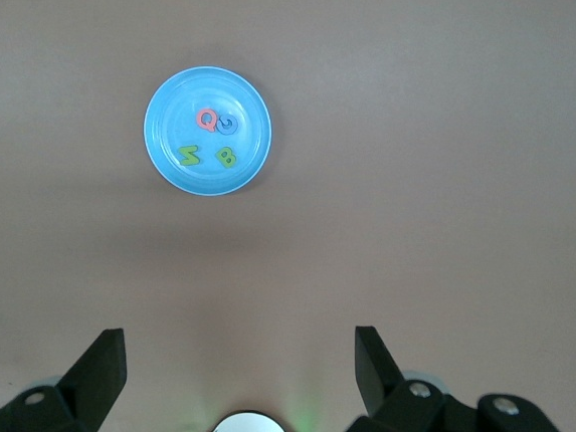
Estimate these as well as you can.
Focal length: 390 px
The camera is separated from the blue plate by 611 mm.
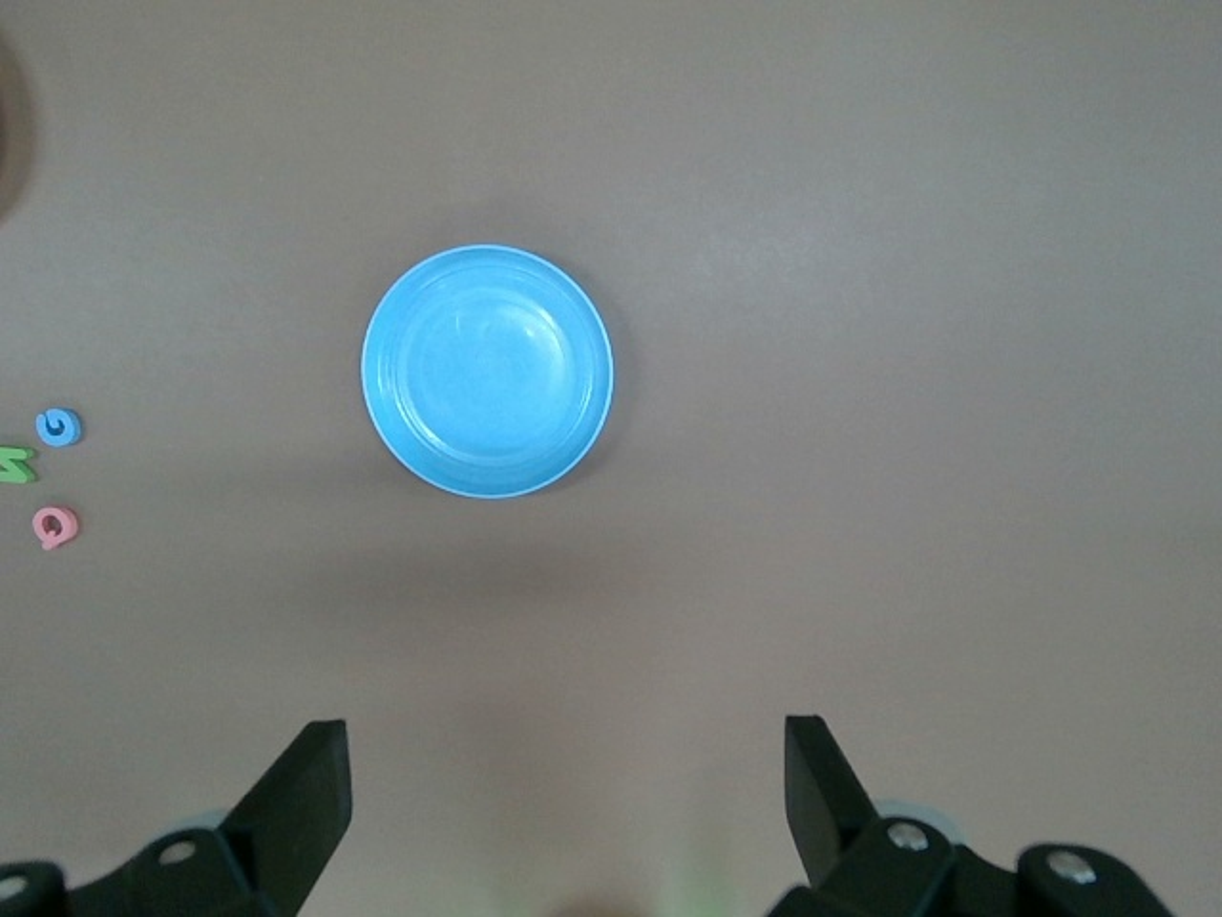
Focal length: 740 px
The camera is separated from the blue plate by 599 mm.
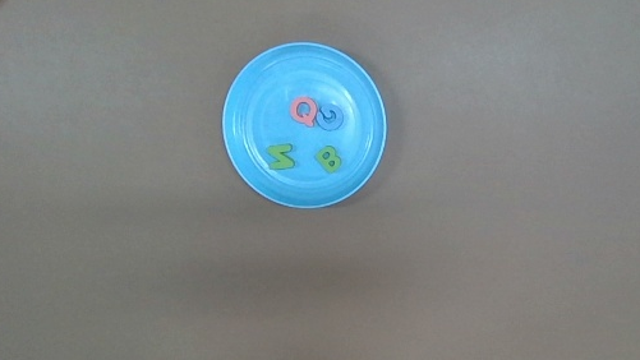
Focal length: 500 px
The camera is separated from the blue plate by 615 mm.
